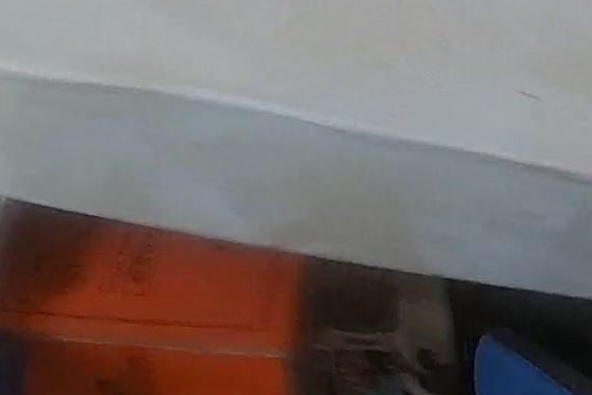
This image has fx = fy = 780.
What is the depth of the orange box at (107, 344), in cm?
16.0
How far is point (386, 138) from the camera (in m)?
0.12
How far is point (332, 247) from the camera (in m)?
0.13
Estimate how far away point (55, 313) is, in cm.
15.7
